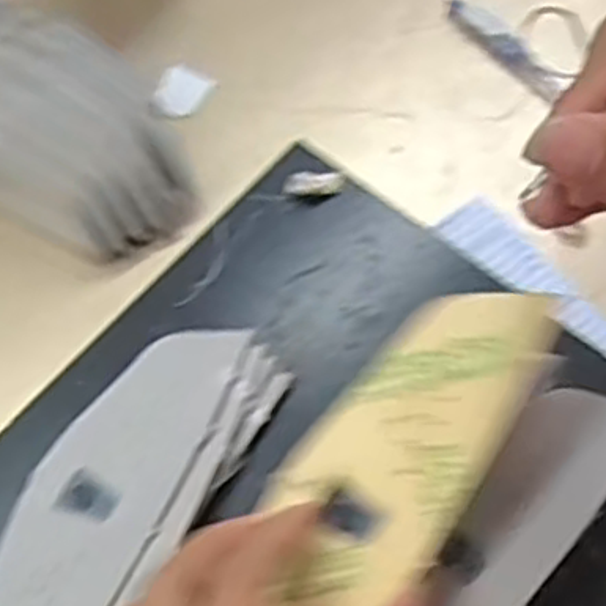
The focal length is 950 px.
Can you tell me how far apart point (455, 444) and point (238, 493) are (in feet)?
0.411

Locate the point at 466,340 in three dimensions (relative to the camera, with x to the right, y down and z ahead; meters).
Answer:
(0.055, 0.013, 0.319)

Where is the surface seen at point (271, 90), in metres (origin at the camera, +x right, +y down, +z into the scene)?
(-0.017, -0.114, 0.533)

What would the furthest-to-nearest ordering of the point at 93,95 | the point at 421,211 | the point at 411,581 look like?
the point at 421,211 → the point at 93,95 → the point at 411,581

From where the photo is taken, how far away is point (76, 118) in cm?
45.6

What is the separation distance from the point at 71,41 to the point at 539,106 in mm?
243

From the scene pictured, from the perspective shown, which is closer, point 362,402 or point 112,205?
point 362,402

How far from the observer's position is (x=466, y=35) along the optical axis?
54.6cm

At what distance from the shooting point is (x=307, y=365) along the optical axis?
1.388 feet

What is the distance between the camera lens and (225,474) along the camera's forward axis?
39.6cm

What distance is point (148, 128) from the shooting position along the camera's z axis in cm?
46.8

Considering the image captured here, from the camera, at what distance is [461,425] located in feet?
1.017

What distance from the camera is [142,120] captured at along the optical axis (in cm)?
46.8

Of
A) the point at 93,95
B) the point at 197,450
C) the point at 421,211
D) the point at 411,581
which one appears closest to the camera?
the point at 411,581

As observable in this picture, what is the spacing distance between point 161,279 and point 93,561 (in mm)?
149

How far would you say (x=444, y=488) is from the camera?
0.303 m

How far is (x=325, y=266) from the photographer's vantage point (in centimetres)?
45.1

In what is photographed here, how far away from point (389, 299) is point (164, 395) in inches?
4.42

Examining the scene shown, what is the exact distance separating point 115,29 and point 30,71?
0.331 ft

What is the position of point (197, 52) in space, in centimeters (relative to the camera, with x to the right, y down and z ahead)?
(-5.7, -13.4, 53.5)

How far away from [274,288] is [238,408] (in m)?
0.067

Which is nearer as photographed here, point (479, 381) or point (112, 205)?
point (479, 381)
